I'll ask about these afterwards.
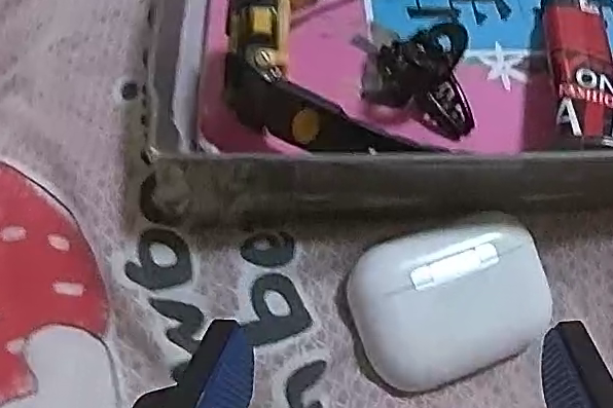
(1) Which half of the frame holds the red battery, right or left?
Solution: Right
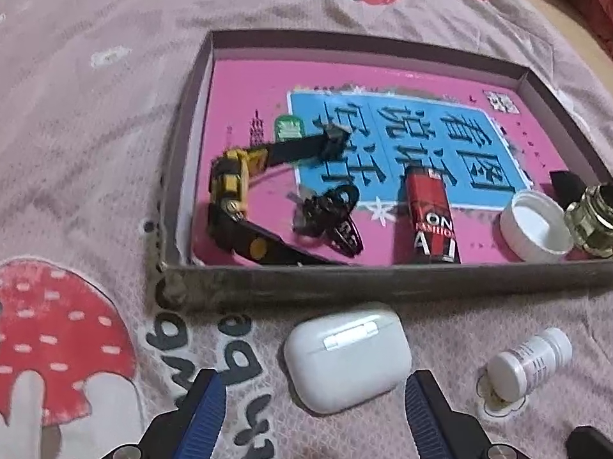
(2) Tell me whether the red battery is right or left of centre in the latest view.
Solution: Right
